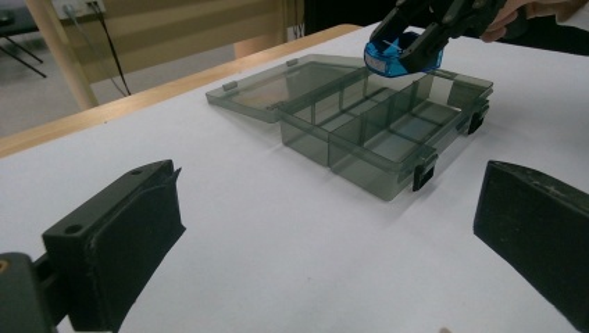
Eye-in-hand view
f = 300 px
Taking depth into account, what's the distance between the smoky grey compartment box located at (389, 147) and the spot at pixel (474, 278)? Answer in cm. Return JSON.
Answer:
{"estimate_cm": 14.3}
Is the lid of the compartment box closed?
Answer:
No, it's open.
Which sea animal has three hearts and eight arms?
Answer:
An octopus
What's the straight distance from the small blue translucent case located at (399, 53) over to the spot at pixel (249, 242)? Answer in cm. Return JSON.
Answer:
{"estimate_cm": 20.7}
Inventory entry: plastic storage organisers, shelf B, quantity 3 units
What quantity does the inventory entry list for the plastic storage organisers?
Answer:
3 units
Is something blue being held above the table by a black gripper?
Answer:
Yes, a black gripper is holding a blue translucent object.
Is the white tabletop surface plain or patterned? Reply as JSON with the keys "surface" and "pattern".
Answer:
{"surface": "white tabletop", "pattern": "plain"}
